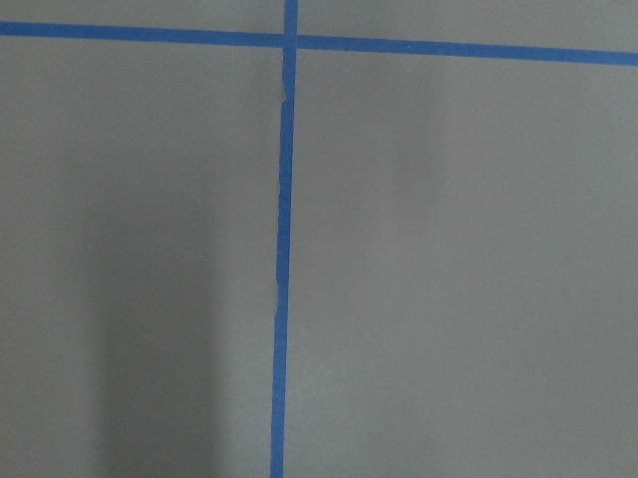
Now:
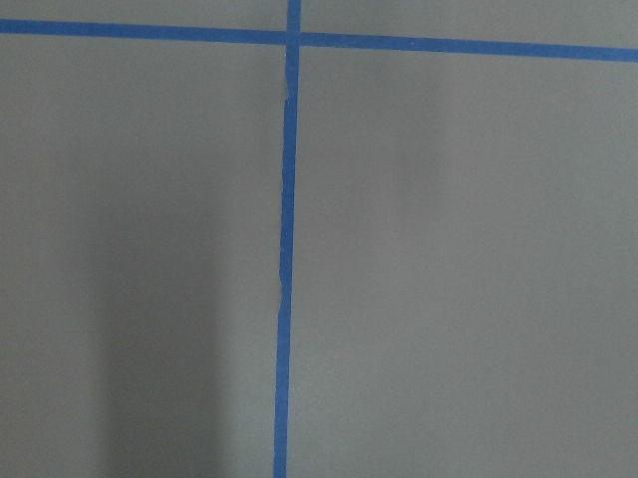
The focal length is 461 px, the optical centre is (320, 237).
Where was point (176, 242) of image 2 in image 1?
[173, 244]
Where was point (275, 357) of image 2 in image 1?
[272, 359]
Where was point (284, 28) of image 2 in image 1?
[281, 31]
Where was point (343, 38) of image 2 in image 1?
[340, 41]
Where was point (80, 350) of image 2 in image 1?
[76, 352]
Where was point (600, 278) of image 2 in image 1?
[596, 280]
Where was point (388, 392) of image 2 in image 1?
[384, 394]
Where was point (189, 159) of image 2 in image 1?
[186, 162]
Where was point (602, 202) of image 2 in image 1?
[598, 205]
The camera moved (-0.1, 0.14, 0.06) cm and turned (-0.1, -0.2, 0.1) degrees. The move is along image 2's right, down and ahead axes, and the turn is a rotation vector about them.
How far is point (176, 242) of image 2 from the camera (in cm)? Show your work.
Match in image 1: (173, 244)
Lens distortion: small
Without the rotation = (173, 244) rotated by (0.1, 0.2, -0.1) degrees = (175, 243)
Shift in x = 175 - 176 = -1 px, too small to triangulate
Estimated depth ≈ 34.4 cm
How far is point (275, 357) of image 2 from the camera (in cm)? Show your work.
Match in image 1: (272, 359)
Lens distortion: small
Without the rotation = (272, 359) rotated by (0.1, 0.2, -0.1) degrees = (274, 358)
Shift in x = 274 - 275 = -1 px, too small to triangulate
Estimated depth ≈ 35.1 cm
